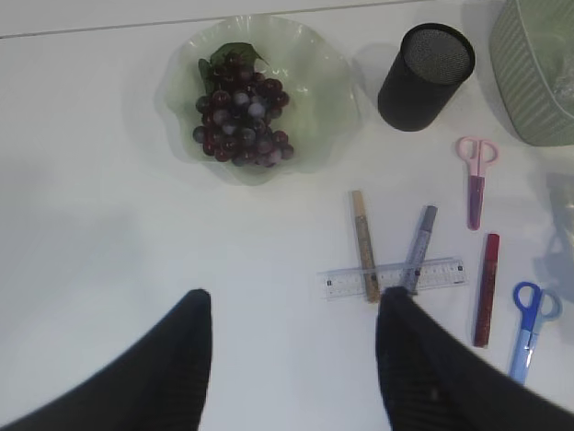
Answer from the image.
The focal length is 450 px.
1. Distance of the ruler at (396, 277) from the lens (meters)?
0.506 meters
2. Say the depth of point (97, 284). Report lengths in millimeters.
484 millimeters
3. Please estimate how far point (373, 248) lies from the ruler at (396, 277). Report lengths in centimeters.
4.1 centimeters
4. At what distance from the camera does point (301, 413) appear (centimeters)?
46.1 centimeters
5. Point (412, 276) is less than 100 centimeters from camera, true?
Yep
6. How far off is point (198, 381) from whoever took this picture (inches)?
4.2 inches
